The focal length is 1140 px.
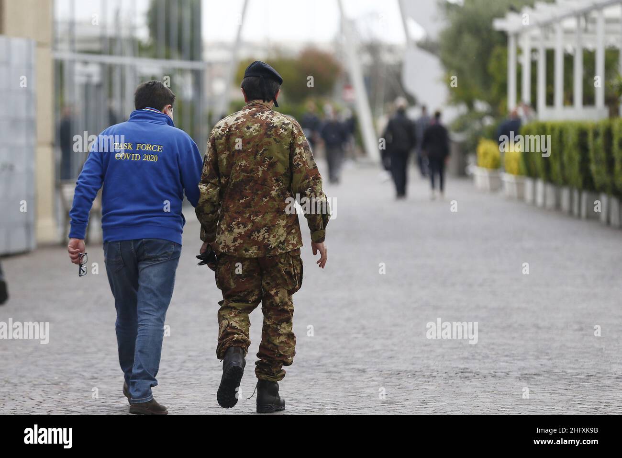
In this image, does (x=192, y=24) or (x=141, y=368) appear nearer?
(x=141, y=368)

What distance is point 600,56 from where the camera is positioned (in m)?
19.6

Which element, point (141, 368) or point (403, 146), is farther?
point (403, 146)

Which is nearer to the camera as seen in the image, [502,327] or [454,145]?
[502,327]

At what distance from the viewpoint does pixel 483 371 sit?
722 cm

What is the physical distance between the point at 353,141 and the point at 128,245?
3855 cm

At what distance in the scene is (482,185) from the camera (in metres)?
27.6

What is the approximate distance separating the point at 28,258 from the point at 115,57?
20.0ft

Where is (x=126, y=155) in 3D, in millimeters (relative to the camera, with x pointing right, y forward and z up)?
(-978, 6031, 390)

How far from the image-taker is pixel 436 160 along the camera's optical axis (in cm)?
2381

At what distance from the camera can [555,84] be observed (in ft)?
78.1

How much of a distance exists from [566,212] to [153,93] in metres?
15.1

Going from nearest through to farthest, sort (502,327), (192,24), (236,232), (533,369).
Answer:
(236,232)
(533,369)
(502,327)
(192,24)

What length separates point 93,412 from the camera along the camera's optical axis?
6.04 meters

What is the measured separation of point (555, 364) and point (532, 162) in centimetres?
1569

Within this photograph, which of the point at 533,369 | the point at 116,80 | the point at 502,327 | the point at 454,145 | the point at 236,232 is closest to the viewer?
the point at 236,232

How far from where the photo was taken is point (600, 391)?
21.4 ft

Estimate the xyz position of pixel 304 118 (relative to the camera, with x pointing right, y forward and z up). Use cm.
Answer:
(-21, 3684, 357)

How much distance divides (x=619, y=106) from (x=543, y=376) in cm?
1335

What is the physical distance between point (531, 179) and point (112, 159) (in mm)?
17863

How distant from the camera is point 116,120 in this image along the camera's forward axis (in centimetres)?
1908

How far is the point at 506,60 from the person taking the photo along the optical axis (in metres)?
29.6

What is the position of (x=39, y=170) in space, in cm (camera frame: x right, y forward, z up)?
(-377, 1580, 81)
